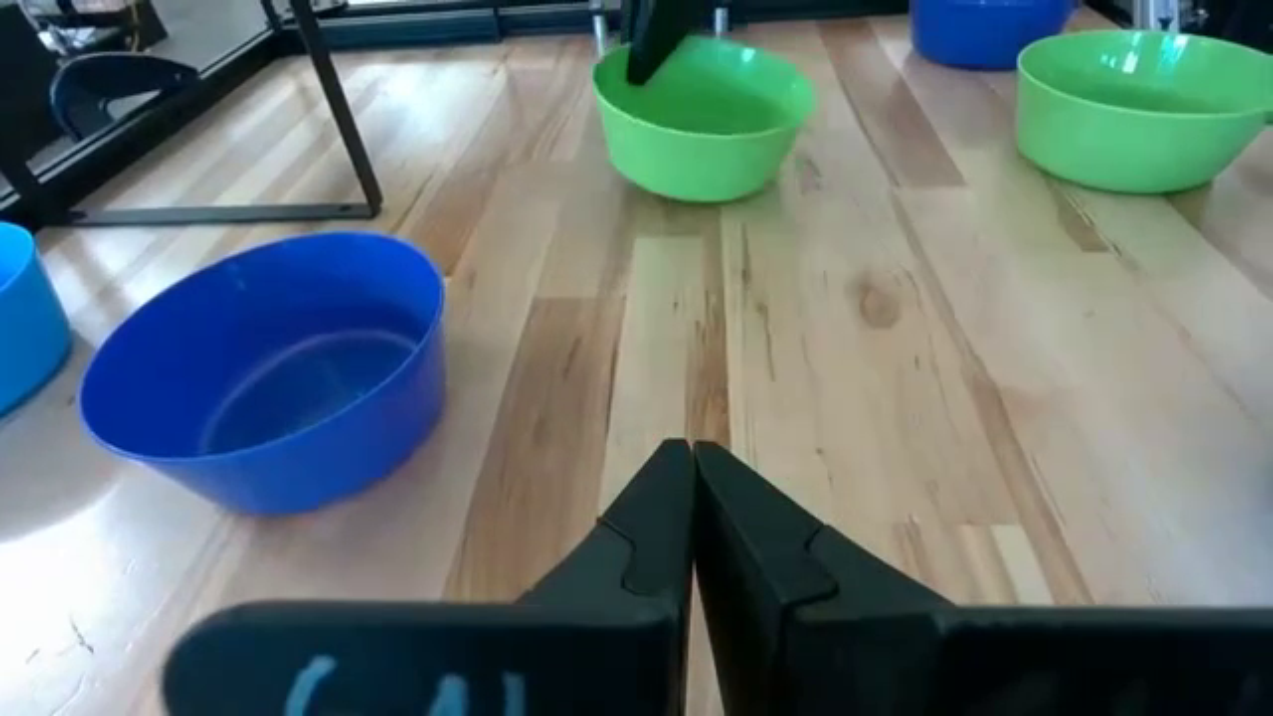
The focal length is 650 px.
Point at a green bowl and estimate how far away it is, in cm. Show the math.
Location: (701, 116)
Opposite edges: (601, 120), (802, 120)
Size in the image = 802 - 601 = 201 px
Real size: about 10.2 cm
Depth = focal length * real size / size in the image = 650 * 10.2 / 201 = 33.0 cm
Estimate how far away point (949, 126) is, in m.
0.383
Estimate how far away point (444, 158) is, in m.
0.402
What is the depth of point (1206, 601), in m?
0.171
